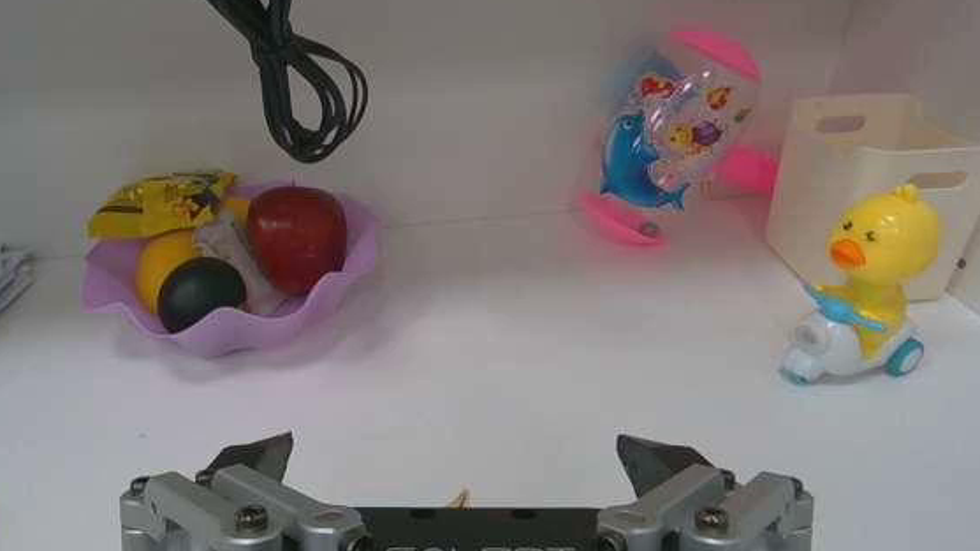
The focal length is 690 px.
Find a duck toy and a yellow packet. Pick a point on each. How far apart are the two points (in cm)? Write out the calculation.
Duck toy: at (859, 330), depth ≈ 40.9 cm
Yellow packet: at (152, 206), depth ≈ 51.8 cm
Difference across the image ≈ 47.4 cm
Depth difference = 51.8 - 40.9 = 10.9 cm
Straight-line distance = √(difference across the image² + depth difference²) = √(47.4² + 10.9²) = 48.6 cm
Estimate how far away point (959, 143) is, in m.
0.49
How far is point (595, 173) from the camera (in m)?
0.64
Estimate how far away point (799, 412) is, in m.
0.41
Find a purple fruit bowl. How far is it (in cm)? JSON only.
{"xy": [226, 330], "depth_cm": 44.7}
